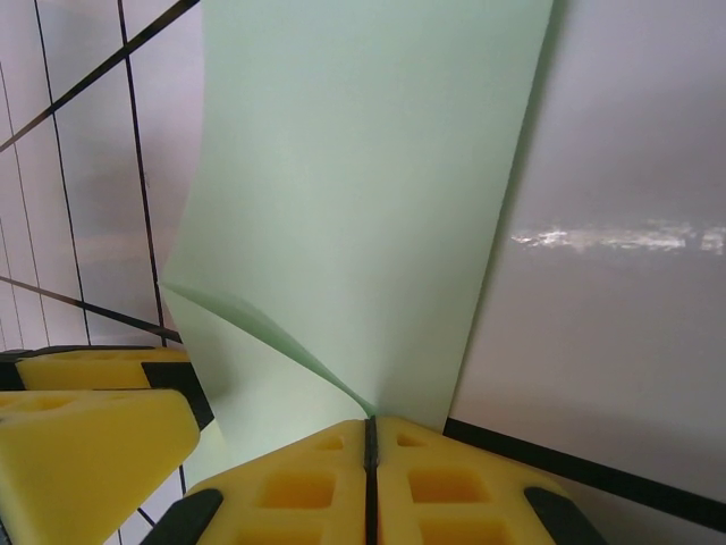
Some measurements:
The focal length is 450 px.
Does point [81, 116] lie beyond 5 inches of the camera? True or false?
True.

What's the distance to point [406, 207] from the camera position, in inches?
3.2 inches.

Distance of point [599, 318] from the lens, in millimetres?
62 millimetres.

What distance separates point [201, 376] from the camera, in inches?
5.5 inches.

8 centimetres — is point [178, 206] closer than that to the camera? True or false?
False.

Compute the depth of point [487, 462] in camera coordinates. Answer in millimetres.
69 millimetres.

